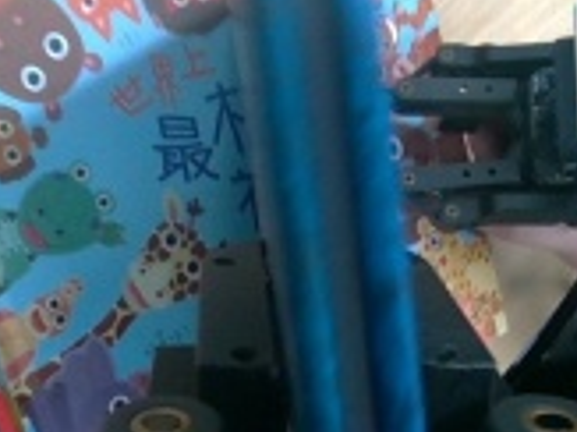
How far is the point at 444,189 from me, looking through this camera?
33.1 cm
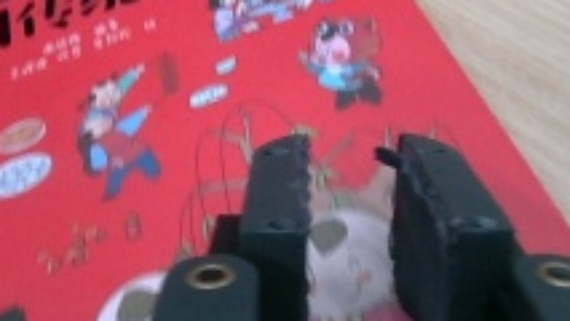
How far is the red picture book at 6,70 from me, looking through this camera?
16.4 cm
